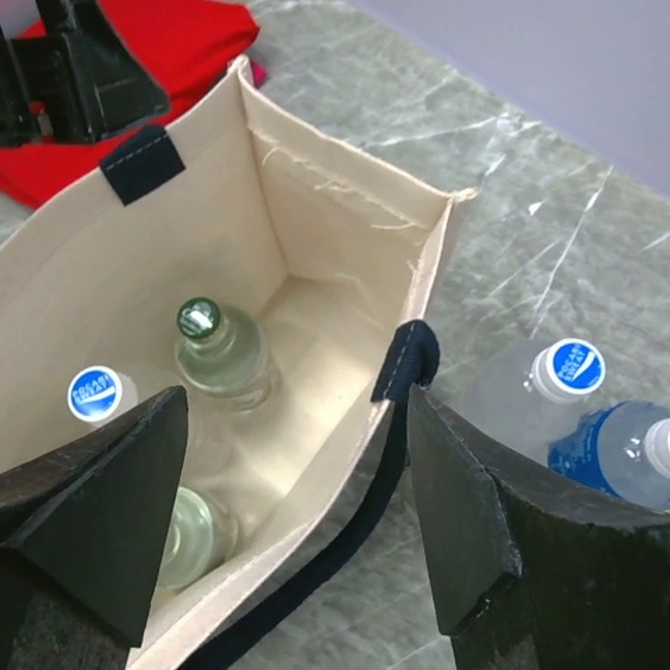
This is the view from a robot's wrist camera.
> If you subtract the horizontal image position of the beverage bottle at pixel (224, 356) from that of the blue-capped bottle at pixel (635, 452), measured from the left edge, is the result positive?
yes
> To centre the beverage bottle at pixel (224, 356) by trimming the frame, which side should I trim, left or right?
right
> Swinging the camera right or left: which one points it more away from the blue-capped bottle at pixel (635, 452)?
left
